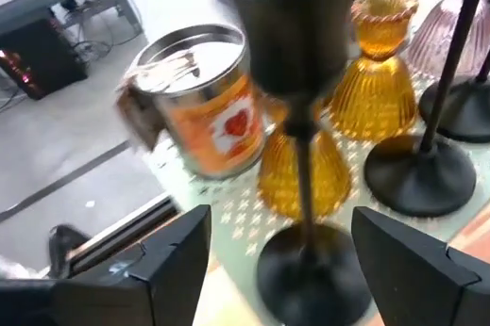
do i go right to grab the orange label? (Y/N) N
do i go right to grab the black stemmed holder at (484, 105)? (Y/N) Y
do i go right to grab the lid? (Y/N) N
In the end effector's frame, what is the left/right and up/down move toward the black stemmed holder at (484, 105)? right by 6.3 inches; up by 1.0 inches
